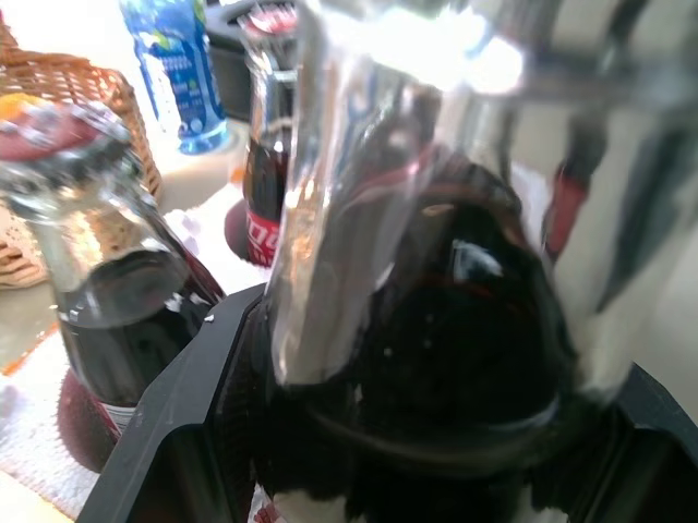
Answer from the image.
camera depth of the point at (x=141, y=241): 13 cm.
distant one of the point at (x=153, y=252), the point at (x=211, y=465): The point at (x=153, y=252).
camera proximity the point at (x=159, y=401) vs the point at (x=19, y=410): The point at (x=159, y=401).
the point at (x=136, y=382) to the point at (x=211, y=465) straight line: 8 cm.
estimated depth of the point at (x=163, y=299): 13 cm.
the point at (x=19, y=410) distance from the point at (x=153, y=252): 8 cm.
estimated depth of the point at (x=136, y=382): 13 cm.
